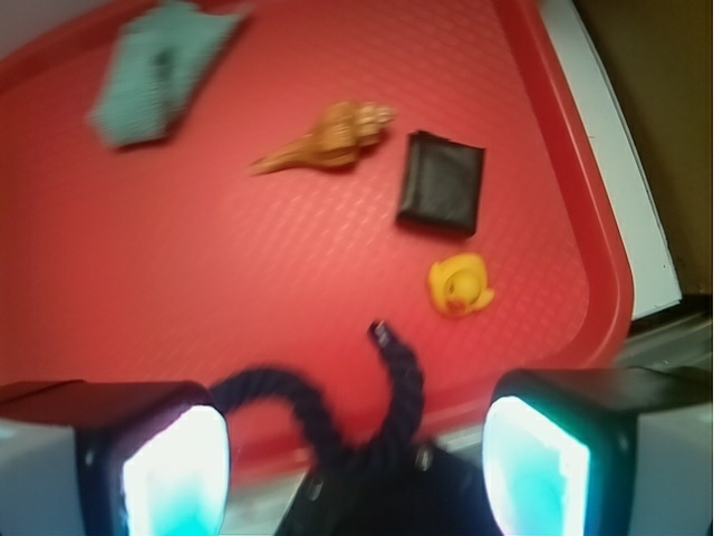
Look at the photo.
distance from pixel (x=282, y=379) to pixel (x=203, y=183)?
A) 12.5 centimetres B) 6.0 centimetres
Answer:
A
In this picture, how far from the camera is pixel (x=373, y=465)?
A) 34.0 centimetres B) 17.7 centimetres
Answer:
B
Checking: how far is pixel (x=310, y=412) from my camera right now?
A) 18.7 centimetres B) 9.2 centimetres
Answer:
A
